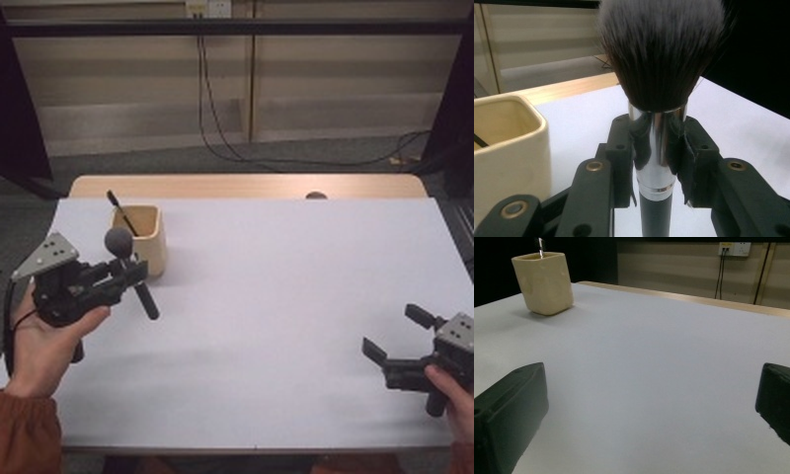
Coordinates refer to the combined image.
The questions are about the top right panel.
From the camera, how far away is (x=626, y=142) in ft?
0.265

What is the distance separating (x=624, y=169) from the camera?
7.7 centimetres

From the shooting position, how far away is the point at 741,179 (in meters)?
0.063

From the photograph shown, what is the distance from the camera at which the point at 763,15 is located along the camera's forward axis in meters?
0.908

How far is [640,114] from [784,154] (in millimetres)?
455

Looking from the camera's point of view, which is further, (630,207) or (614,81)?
(614,81)

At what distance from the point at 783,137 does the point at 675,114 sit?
500 millimetres

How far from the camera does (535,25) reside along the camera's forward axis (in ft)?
4.508

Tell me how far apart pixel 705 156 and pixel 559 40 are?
1.671 metres

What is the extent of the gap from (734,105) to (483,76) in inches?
55.68

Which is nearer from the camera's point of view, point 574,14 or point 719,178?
point 719,178

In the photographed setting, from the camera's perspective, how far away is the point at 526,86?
62.19 inches

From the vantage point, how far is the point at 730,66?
3.578 feet

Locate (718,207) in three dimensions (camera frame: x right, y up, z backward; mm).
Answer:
(29, -30, -72)

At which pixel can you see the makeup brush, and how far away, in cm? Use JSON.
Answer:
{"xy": [658, 89], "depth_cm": 7.0}

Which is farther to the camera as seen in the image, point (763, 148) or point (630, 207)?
point (763, 148)

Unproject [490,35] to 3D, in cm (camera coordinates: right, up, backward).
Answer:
(-82.2, 47.9, -123.9)

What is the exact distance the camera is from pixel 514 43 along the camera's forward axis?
135.3 cm
